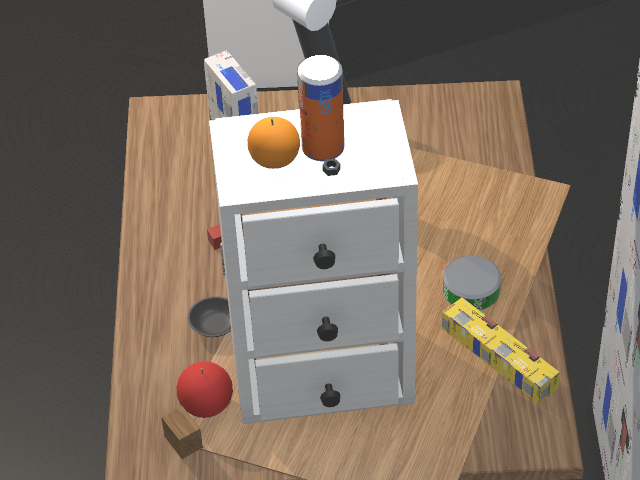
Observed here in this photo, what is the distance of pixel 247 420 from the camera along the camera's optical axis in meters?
2.42

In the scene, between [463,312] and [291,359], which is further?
[463,312]

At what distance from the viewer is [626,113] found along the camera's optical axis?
13.662 feet

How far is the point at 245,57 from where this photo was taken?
13.736 feet

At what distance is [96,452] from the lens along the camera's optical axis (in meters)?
3.53

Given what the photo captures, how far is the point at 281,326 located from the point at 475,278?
401mm

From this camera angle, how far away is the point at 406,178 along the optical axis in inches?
83.91

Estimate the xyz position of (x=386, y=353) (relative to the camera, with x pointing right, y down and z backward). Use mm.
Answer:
(89, 152, -2336)

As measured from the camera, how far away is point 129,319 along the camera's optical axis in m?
2.57

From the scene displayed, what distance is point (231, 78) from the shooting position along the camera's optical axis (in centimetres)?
264.2

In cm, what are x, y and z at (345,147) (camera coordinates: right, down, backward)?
(3.2, -11.5, -217.2)

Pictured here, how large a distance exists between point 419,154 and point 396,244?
620mm

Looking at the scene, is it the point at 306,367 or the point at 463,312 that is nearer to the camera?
the point at 306,367

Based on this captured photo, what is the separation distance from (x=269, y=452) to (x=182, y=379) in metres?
0.16

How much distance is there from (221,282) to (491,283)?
40.3 cm

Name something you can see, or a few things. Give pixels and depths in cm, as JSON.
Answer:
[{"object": "can", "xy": [472, 281], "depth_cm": 254.8}, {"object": "box", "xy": [500, 350], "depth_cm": 245.4}]

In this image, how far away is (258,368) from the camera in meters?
2.32
